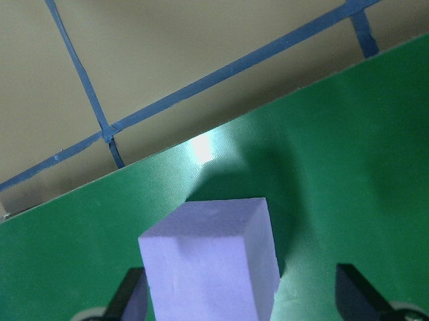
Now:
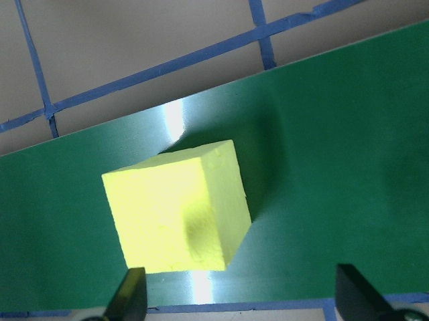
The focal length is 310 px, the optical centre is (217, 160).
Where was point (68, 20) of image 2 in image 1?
[117, 32]
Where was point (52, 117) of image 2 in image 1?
[112, 139]
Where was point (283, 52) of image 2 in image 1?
[384, 25]
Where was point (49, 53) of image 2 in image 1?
[99, 71]
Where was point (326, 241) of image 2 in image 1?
out of view
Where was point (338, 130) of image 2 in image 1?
out of view
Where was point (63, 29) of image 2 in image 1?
[113, 43]
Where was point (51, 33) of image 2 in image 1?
[100, 48]
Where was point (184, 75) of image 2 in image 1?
[261, 70]
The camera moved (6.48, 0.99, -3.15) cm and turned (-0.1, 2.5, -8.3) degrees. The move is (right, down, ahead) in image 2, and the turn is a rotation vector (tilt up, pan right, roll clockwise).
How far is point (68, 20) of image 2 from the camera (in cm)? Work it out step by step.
Same point in image 1: (117, 32)
Lens distortion: small
Without the rotation = (117, 32) rotated by (0.1, -2.5, 8.3) degrees = (122, 15)
Parallax in x = 122 − 68 = 54 px
Pixels from centre = 122 − 217 = -95 px
Depth = (focal length × move right − pixels from centre × move ahead) / parallax = (310 × 6.48 − (-95) × (-3.15)) / 54 = (2008.8 − 299.25) / 54 = 1709.55 / 54 = 31.7 cm
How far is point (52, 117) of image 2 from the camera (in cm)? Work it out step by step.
Same point in image 1: (112, 139)
Lens distortion: small
Without the rotation = (112, 139) rotated by (0.1, -2.5, 8.3) degrees = (101, 122)
Parallax in x = 101 − 52 = 49 px
Pixels from centre = 101 − 217 = -116 px
Depth = (focal length × move right − pixels from centre × move ahead) / parallax = (310 × 6.48 − (-116) × (-3.15)) / 49 = (2008.8 − 365.4) / 49 = 1643.4 / 49 = 33.5 cm
